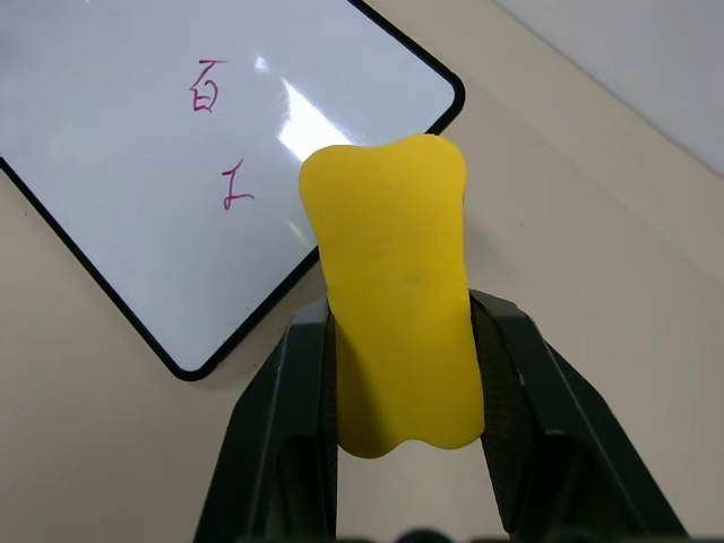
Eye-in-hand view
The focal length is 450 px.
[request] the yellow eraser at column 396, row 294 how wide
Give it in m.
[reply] roughly 0.028 m
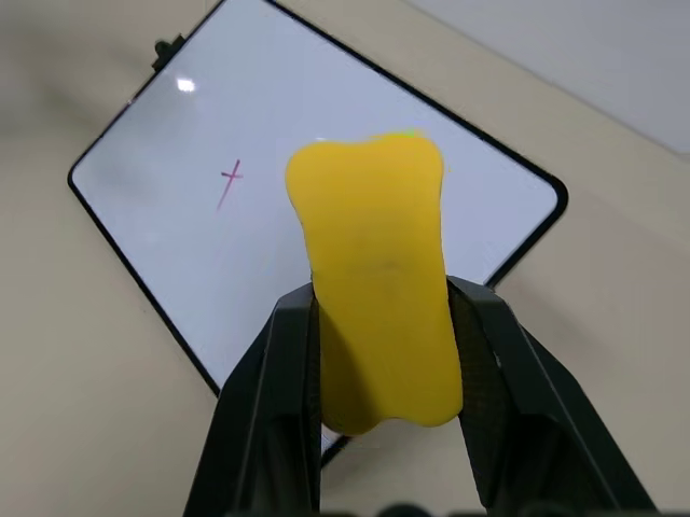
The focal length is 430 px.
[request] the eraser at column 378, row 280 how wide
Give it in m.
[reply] roughly 0.027 m
